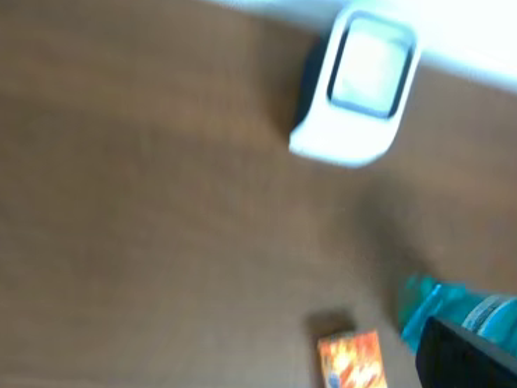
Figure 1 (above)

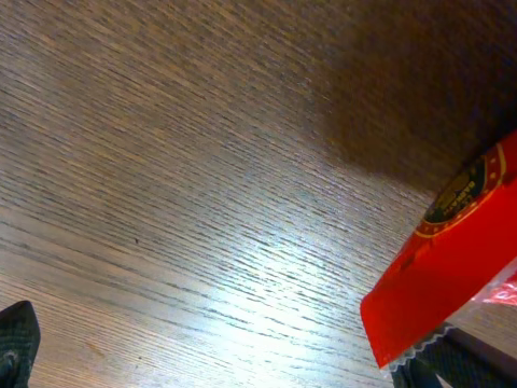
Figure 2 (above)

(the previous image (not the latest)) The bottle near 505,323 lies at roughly 361 millimetres from the camera.
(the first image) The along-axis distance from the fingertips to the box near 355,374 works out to 225 millimetres.
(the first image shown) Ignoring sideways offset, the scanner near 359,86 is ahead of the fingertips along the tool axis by 348 millimetres.
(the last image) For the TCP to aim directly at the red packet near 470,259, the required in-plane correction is 55 millimetres right and 28 millimetres up.
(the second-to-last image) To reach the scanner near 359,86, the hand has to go right.
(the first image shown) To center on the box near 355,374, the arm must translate right.
